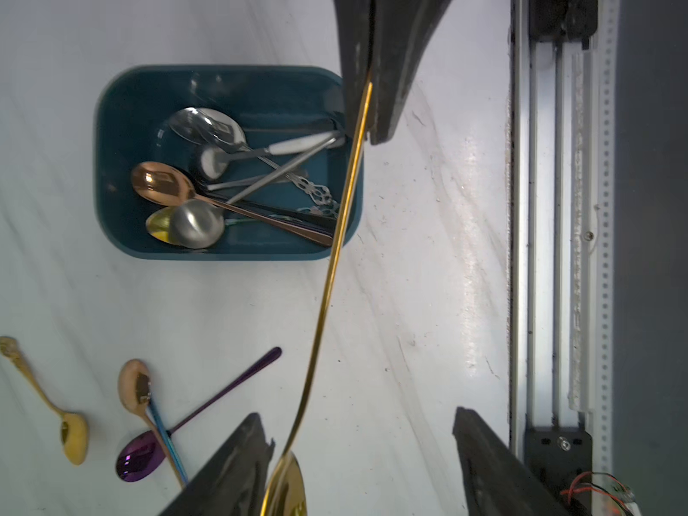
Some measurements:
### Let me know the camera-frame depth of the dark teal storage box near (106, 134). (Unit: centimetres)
25.2cm.

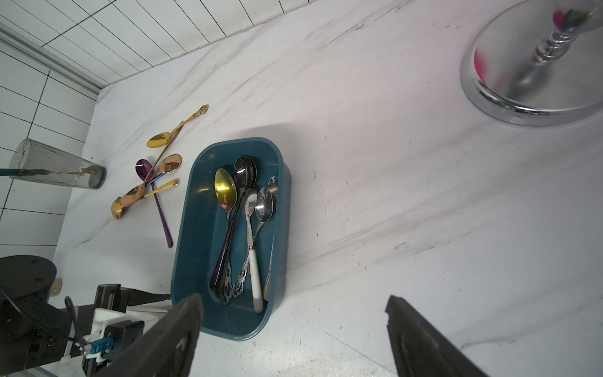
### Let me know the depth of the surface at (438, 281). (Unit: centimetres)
24.1cm.

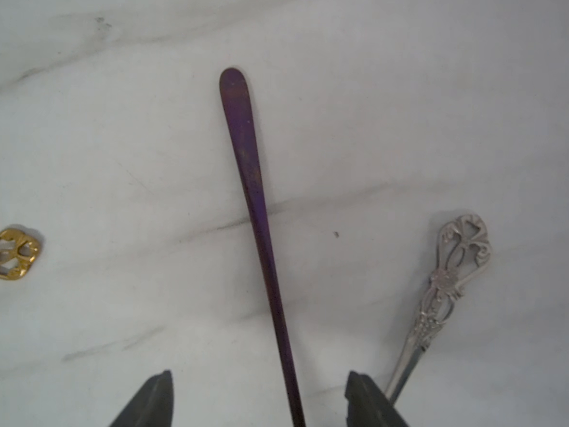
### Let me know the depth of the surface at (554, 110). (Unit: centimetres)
13.4cm.

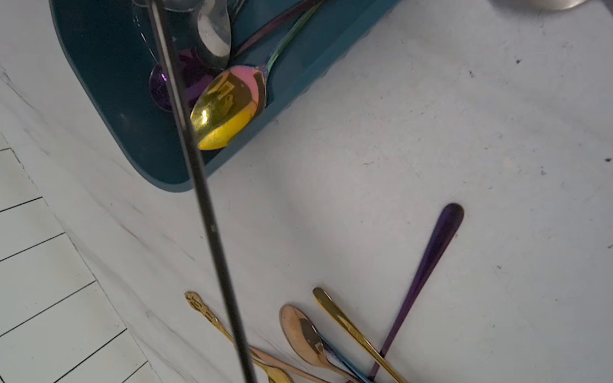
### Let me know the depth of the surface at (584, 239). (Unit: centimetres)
19.9cm.

